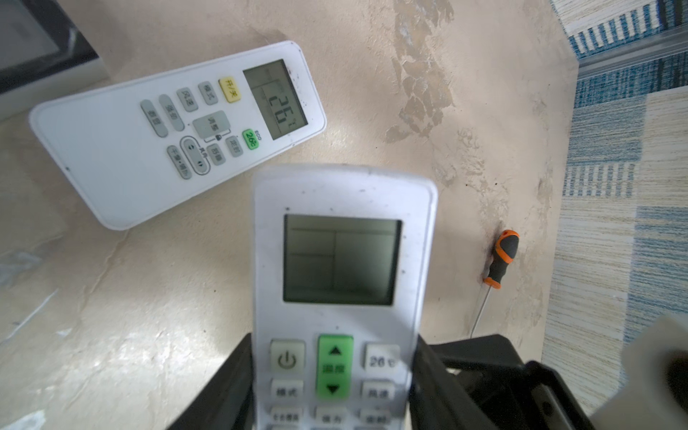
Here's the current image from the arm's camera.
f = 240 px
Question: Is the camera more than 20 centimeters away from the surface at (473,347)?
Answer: No.

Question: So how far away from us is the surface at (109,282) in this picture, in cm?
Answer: 11.9

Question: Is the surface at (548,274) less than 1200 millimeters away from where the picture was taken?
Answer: Yes.

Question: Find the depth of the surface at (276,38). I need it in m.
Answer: 0.158

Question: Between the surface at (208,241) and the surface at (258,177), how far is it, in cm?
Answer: 9.5

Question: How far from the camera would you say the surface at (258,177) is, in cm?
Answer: 6.8

